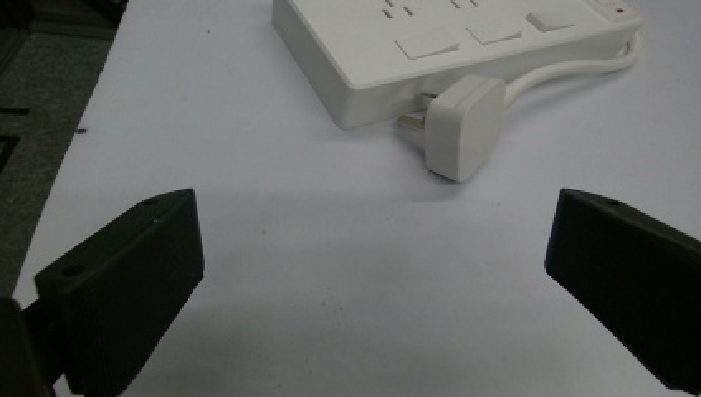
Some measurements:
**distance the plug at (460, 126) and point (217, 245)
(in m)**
0.097

